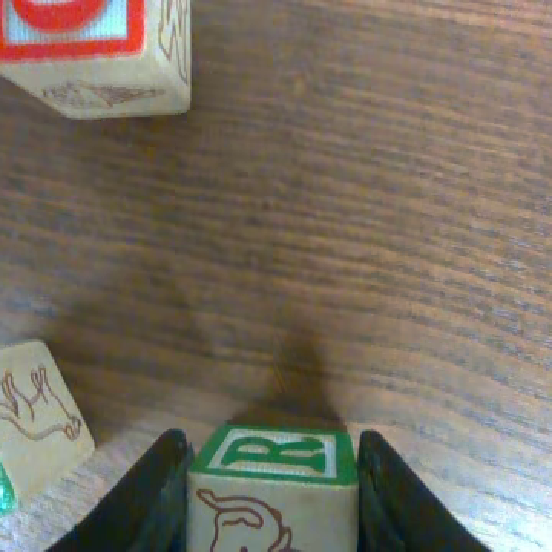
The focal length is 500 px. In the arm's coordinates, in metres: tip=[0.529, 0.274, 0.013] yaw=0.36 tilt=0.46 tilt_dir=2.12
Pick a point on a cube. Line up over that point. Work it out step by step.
Cube: at (270, 476)
Going straight down, the gripper lands at: (267, 456)
Offset right in the image ≈ 0.003 m
Offset up in the image ≈ 0.001 m
Image right, in the arm's axes = (cos(yaw), sin(yaw)) = (cos(0.36), sin(0.36)) = (0.936, 0.352)
Image up, in the arm's axes = (-sin(yaw), cos(yaw)) = (-0.352, 0.936)
Move = offset right × image right + offset up × image up = 0.003 × (0.936, 0.352) + 0.001 × (-0.352, 0.936) = (0.002, 0.002) m
New position = tip + move = (0.529, 0.274) + (0.002, 0.002) = (0.531, 0.276) m
Length of the move = √(0.002² + 0.002²) = 0.003 m
Lined up before the move (within 0.02 m)? 0.003 < 0.02, so yes
